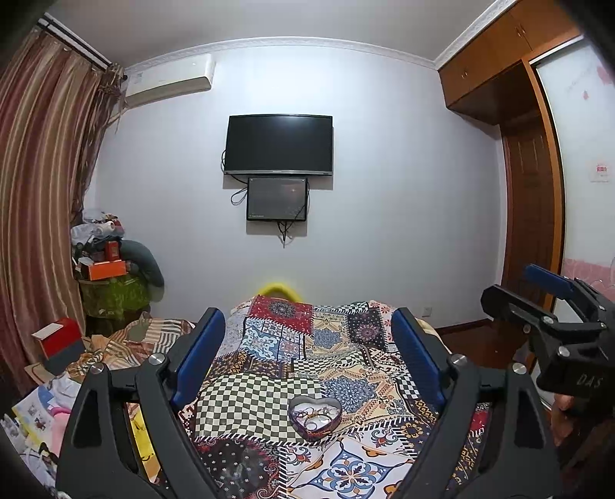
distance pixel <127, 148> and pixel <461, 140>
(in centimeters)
289 centimeters
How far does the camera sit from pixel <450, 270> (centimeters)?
173 centimeters
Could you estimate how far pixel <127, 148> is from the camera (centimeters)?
143 centimeters
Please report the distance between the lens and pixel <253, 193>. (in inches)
59 inches
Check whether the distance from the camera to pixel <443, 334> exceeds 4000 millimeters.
nope
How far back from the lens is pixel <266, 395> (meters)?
0.42 meters
